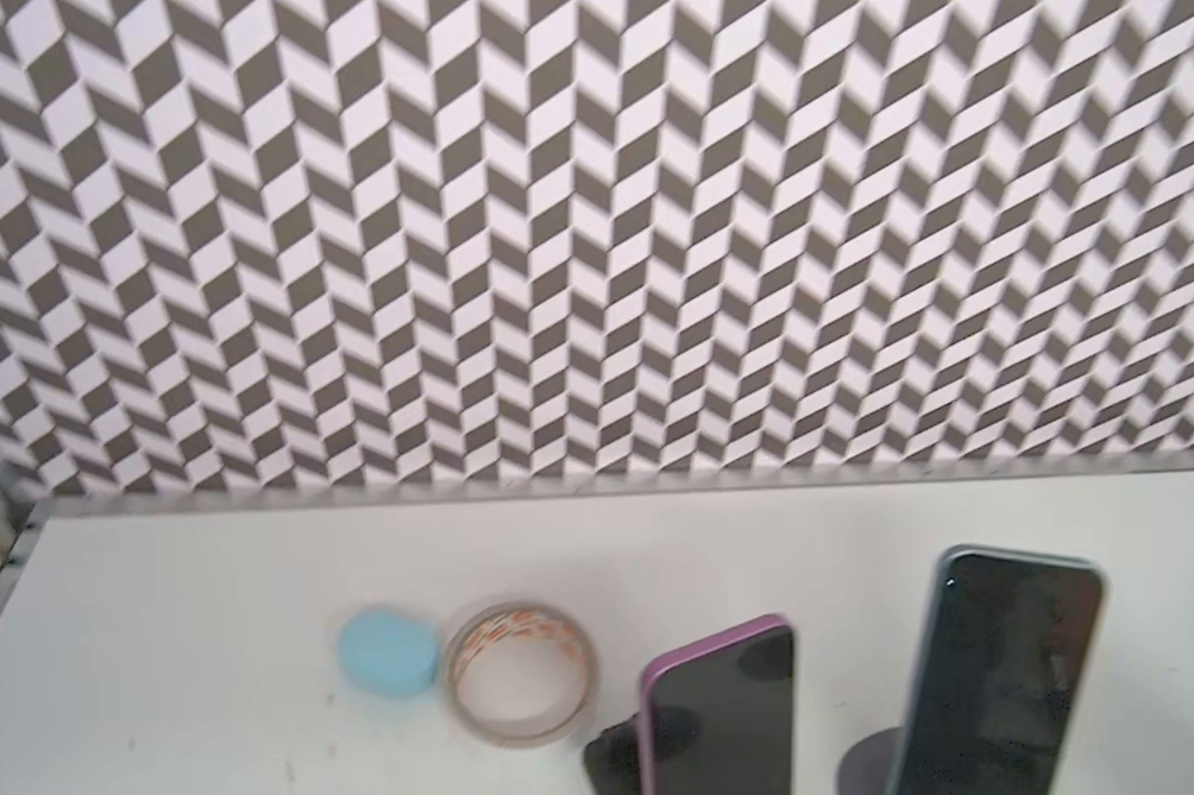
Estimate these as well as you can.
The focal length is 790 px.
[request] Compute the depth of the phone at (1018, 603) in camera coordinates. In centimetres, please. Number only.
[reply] 35.0
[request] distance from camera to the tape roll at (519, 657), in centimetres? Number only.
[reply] 49.3
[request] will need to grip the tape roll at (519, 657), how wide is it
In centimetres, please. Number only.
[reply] 9.2
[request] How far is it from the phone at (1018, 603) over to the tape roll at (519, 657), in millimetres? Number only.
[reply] 276
